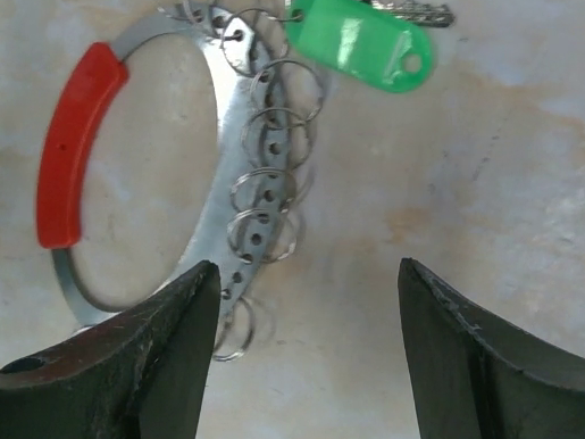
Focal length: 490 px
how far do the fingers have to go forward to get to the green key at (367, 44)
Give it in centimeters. 5.7 centimeters.
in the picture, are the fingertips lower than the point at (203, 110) Yes.
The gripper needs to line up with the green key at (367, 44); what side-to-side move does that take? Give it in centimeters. 1.8 centimeters right.
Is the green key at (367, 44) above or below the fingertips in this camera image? Above.
